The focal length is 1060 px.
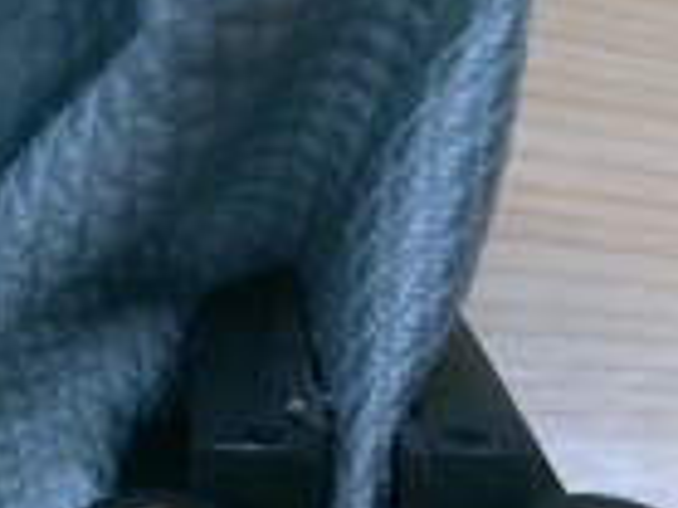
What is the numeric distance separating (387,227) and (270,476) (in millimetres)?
23

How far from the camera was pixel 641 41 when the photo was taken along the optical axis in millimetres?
156

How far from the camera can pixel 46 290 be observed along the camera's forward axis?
91 mm

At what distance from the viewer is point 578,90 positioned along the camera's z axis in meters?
0.150

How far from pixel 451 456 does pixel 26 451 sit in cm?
4.0

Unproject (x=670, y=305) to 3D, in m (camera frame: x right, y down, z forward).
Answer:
(0.040, 0.006, 0.133)

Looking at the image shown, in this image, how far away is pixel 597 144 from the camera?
145mm

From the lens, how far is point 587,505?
0.076 meters

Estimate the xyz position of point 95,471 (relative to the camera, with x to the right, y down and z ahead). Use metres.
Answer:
(-0.022, 0.019, 0.092)

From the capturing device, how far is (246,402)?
3.24 inches

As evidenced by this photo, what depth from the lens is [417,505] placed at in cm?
7.7

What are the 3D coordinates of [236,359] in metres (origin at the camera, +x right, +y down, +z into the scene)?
(-0.009, 0.009, 0.089)

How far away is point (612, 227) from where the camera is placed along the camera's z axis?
0.138 meters

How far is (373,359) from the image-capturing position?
86mm
